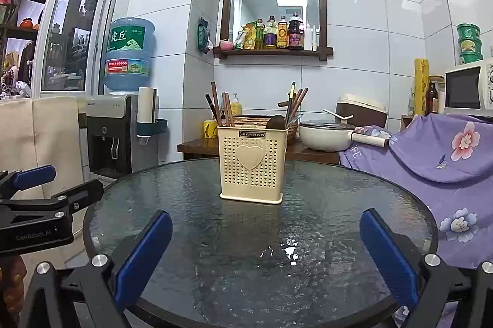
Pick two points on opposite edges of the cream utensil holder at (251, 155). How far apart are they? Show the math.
Actual size: about 13.2 cm
Edges: (220, 162), (284, 167)
Apparent size = sqrt((284 - 220)^2 + (167 - 162)^2) = 64 px
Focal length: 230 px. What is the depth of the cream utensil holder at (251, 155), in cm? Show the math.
Depth = focal length * actual size / apparent size = 230 * 13.2 / 64 = 47.4 cm
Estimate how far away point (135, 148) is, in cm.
101.7
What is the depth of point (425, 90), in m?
1.132
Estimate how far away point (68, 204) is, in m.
0.114
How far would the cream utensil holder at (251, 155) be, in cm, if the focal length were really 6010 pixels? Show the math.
Depth = focal length * actual size / apparent size = 6010 * 13.2 / 64 = 1239.6 cm
